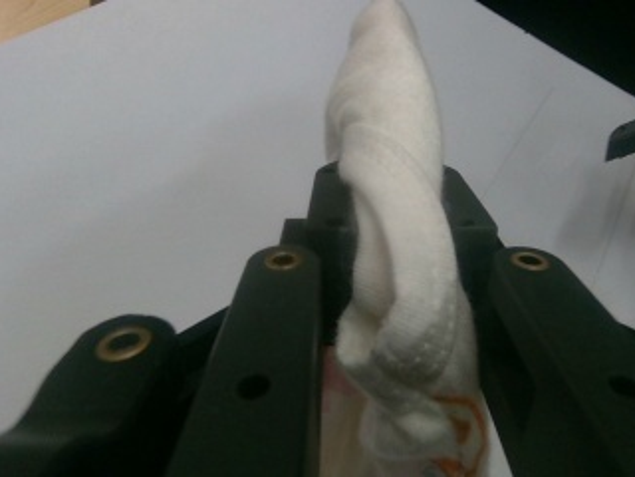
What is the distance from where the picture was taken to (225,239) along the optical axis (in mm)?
242

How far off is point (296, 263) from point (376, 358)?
0.02 meters

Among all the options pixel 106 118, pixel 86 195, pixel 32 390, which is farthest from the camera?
pixel 106 118

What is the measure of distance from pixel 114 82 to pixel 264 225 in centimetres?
13.9

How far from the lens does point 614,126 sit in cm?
35.7

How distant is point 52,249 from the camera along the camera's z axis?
0.22 meters

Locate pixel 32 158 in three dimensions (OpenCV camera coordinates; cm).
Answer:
(-15.5, -4.4, 24.8)

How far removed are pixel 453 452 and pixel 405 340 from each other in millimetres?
27

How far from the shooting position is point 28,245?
8.79 inches

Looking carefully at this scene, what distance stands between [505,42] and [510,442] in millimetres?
415

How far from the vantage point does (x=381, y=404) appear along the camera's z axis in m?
0.08

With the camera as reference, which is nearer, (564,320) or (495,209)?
(564,320)

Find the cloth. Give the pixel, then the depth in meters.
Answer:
[389,179], 0.086 meters

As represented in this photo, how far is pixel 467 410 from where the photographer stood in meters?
0.08

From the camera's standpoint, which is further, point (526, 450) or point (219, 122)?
point (219, 122)

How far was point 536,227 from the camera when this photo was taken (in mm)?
286

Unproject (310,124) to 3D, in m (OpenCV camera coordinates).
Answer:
(-0.004, -0.077, 0.294)

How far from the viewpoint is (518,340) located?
6.6cm
